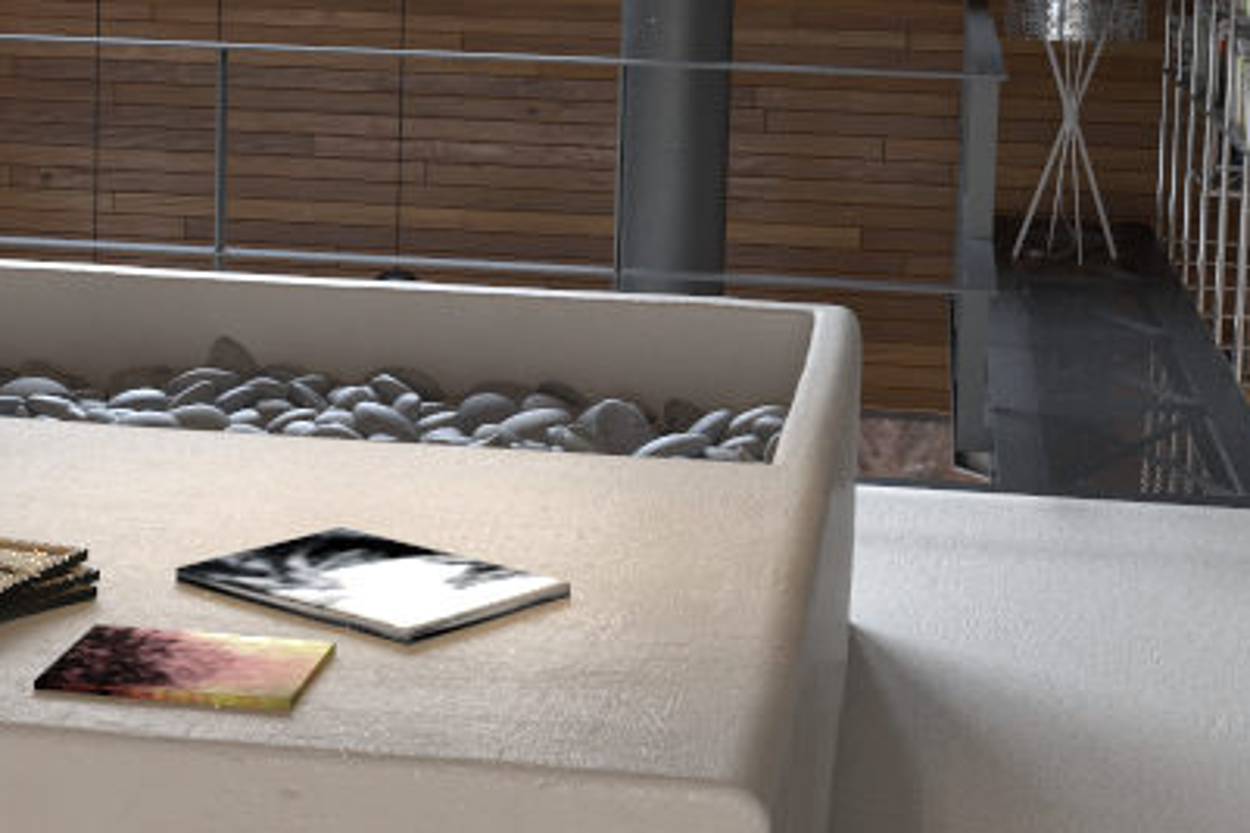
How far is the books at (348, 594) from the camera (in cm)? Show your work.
Edge pixels: (177, 569), (568, 594)
Real span: about 42.6 cm
Span in the image = sqrt((568 - 177)^2 + (594 - 569)^2) = 392 px
Focal length: about 2760 px
Distance from the camera = focal length * real span / span in the image = 2760 * 42.6 / 392 = 299.9 cm
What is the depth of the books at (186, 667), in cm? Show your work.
Edge pixels: (56, 660), (311, 679)
Real span: about 24.9 cm
Span in the image = sqrt((311 - 56)^2 + (679 - 660)^2) = 256 px
Distance from the camera = focal length * real span / span in the image = 2760 * 24.9 / 256 = 268.5 cm
